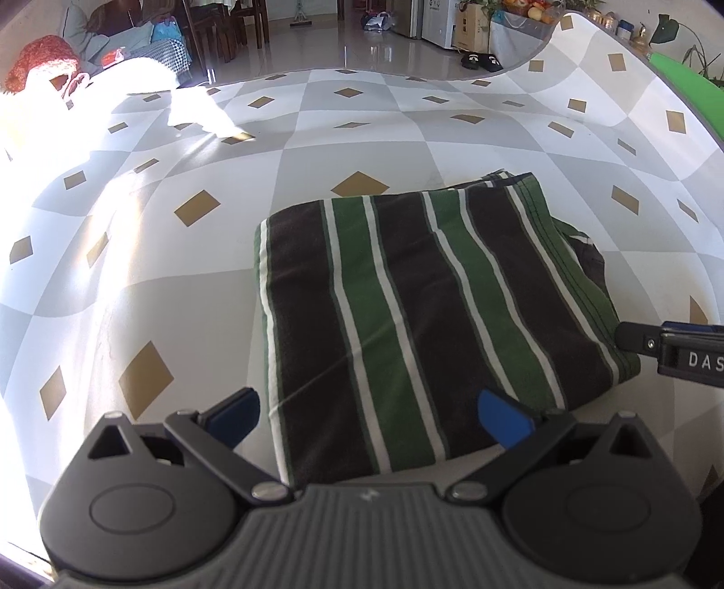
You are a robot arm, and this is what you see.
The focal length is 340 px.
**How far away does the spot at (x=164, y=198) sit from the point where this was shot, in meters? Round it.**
I'd say 0.33 meters.

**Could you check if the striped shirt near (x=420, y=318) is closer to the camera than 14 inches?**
Yes.

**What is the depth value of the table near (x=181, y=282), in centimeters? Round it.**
Somewhere near 25 centimeters.

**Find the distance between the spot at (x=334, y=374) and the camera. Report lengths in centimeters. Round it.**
It's roughly 18 centimeters from the lens.

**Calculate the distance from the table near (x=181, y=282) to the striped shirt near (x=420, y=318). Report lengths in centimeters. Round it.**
Best guess: 19 centimeters.

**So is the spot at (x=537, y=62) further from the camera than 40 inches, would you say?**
No.

